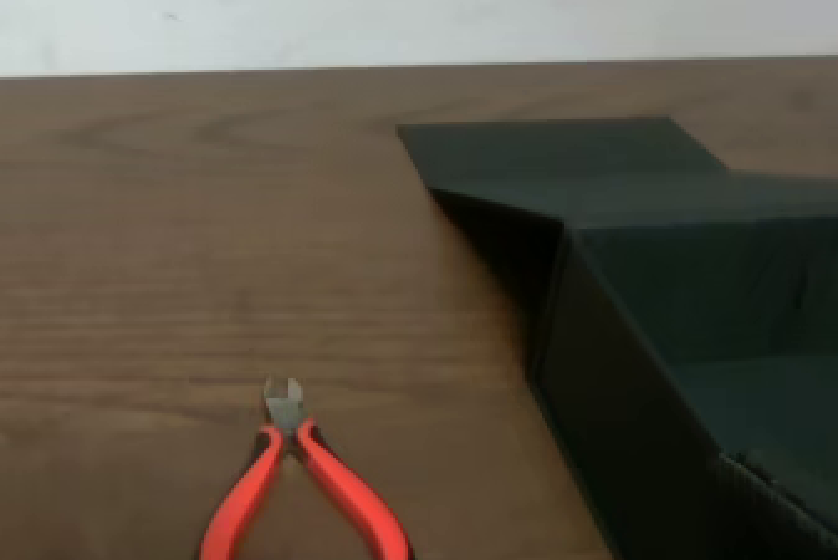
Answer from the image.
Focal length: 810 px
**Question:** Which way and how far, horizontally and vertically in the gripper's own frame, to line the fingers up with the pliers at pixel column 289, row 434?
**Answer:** 9 millimeters to the left, 148 millimeters down

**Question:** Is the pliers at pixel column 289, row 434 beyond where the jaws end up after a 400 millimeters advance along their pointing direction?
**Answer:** no

